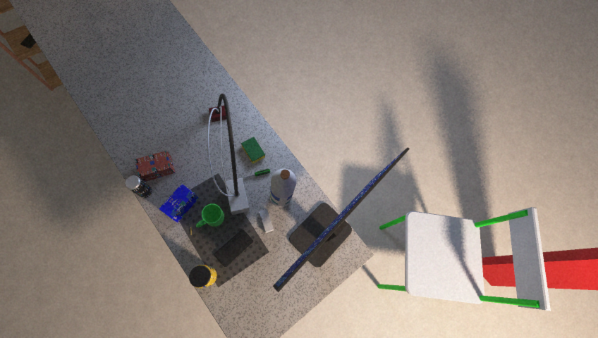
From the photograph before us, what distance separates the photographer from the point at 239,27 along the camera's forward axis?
2571 mm

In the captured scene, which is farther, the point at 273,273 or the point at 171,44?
the point at 171,44

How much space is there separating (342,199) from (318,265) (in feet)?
3.34

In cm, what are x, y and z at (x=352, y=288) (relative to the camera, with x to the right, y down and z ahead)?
(34.5, 76.5, 199.8)

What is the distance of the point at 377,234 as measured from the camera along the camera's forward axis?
212.7 centimetres

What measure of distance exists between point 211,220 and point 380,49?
7.021ft

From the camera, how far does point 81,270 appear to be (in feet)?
6.14

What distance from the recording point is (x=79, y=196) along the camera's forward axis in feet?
6.59

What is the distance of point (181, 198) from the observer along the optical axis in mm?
1165

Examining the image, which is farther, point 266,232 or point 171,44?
point 171,44

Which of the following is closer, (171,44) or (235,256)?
(235,256)

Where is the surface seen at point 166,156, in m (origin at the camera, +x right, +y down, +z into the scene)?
(-0.522, -0.048, 1.224)

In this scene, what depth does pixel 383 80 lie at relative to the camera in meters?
2.55

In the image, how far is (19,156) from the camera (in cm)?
205.2

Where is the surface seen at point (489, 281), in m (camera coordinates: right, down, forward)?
(1.267, 0.747, 2.073)

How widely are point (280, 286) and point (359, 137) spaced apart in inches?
69.34

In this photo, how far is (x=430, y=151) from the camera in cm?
237.8

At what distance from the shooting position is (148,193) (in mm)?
1210

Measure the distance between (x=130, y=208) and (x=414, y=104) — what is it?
2209mm

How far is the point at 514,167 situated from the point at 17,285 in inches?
134.68

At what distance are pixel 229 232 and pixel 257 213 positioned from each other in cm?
12.9
